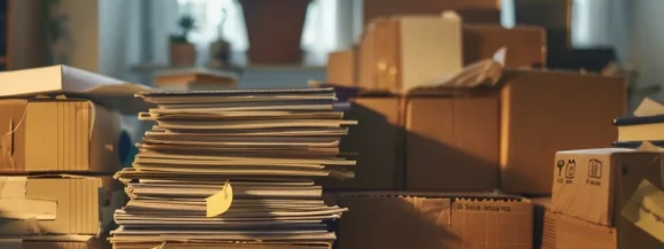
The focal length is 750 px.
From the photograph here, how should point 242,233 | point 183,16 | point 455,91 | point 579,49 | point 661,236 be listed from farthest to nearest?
point 183,16, point 579,49, point 455,91, point 242,233, point 661,236

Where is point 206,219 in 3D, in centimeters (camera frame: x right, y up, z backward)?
(-22, -17, -132)

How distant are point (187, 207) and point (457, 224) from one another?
0.49 metres

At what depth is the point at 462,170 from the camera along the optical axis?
156cm

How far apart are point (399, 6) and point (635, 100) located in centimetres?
89

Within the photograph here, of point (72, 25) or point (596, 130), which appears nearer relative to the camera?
point (596, 130)

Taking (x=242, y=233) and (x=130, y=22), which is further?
(x=130, y=22)

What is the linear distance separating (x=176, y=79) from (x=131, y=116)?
0.22 meters

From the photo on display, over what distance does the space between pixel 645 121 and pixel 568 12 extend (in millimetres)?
1148

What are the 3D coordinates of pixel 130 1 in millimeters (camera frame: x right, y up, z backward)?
(-796, 484, -3005)

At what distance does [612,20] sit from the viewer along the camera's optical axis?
302 cm

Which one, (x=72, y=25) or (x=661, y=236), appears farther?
(x=72, y=25)

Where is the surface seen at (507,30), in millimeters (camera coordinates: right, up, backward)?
(500, 268, -2162)

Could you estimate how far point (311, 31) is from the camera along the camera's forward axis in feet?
9.90

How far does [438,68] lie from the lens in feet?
6.88

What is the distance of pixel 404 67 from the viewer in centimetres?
214

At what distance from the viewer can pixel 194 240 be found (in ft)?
4.30

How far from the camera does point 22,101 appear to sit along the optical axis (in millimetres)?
1436

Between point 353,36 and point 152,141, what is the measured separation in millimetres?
1769

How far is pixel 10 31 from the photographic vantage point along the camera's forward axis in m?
2.37

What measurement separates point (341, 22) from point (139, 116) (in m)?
1.73

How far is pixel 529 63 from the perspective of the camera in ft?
7.05

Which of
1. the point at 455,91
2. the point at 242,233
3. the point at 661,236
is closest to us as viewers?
the point at 661,236
